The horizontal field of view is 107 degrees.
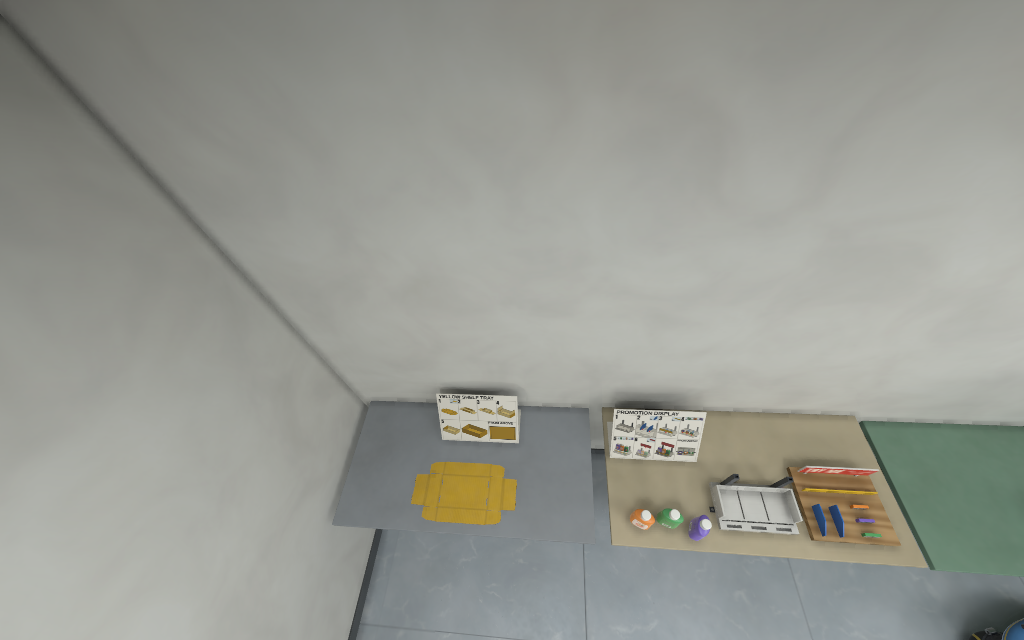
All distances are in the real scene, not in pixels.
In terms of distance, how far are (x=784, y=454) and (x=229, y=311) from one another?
2.502m

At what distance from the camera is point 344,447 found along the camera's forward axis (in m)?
2.088

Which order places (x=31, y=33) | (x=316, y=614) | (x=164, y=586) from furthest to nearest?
(x=316, y=614)
(x=164, y=586)
(x=31, y=33)

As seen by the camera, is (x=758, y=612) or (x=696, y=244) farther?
(x=758, y=612)

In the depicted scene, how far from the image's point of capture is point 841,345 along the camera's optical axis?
1484 millimetres

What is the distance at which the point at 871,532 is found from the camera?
5.353ft

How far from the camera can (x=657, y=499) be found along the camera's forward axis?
179.9cm

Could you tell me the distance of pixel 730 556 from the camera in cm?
230.0

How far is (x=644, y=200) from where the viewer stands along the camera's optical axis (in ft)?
3.360

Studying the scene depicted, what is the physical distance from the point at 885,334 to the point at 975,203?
608 mm

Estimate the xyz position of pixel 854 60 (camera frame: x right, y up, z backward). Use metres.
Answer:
(0.667, 0.506, -0.738)

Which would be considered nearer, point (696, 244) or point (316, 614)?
point (696, 244)

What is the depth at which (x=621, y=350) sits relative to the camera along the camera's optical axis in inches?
64.06

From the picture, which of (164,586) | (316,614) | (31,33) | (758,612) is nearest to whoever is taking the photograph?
(31,33)

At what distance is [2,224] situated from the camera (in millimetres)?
786

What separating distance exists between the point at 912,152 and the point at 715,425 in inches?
57.57

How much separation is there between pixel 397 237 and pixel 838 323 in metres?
1.584

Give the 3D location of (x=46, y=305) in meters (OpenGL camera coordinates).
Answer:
(-1.051, 0.033, -0.855)

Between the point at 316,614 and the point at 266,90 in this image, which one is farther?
the point at 316,614

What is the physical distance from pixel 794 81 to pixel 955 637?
120.68 inches

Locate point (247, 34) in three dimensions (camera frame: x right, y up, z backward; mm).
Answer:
(-543, 586, -778)

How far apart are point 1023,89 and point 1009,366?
4.562 ft

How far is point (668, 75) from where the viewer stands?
30.78 inches
